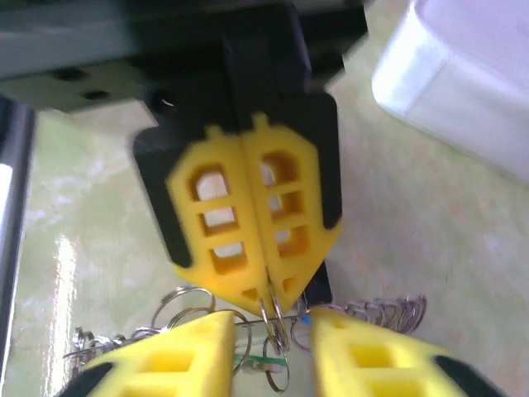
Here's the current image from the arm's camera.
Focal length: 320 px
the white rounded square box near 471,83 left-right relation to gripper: right
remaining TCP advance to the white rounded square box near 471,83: 24.7 centimeters
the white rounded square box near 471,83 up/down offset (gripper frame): up by 4.6 centimeters
